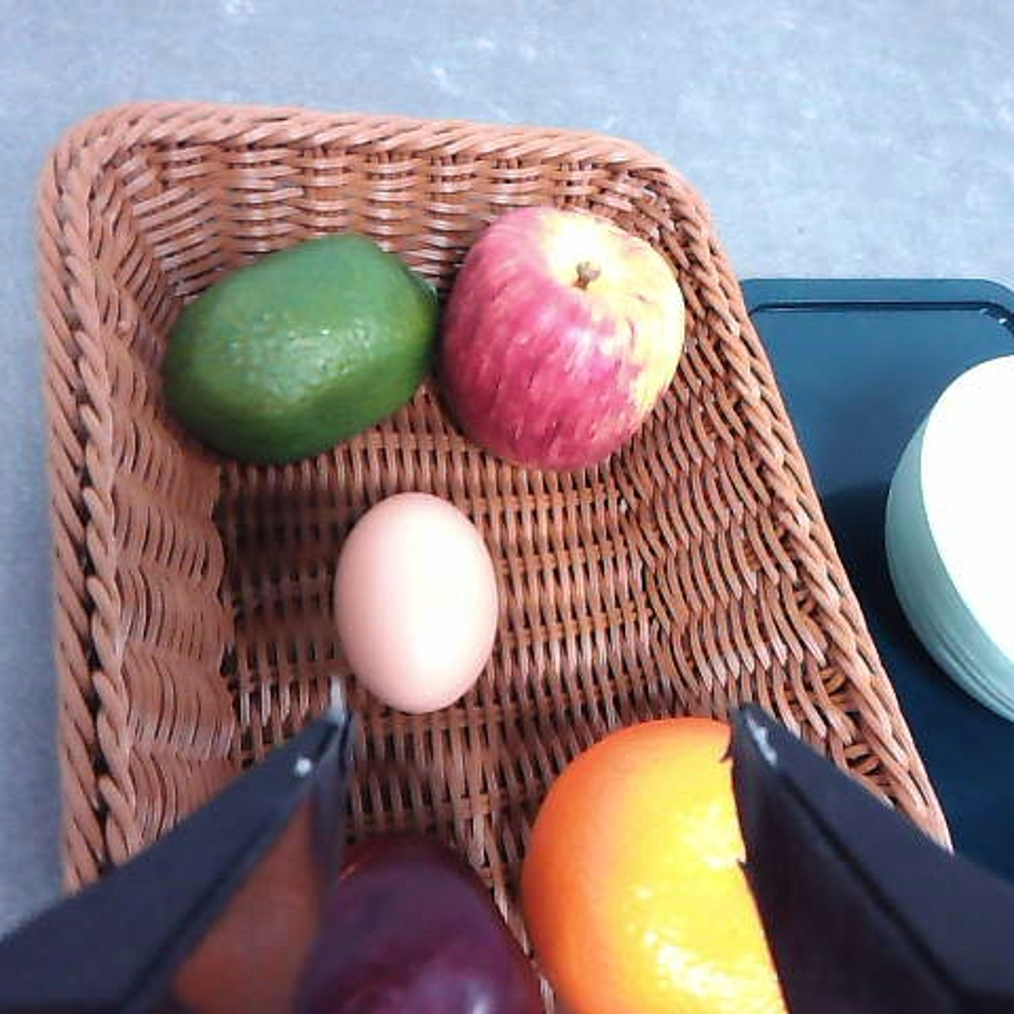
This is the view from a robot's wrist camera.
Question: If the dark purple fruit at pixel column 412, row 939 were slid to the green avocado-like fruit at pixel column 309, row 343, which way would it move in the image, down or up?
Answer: Up

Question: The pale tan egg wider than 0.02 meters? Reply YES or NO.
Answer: YES

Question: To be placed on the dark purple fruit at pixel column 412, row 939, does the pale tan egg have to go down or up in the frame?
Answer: Down

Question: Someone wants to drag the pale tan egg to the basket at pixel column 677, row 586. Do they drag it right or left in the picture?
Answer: Right

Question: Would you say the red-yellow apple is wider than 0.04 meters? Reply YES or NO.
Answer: YES

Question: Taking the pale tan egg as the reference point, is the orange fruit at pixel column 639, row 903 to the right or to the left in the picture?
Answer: Right

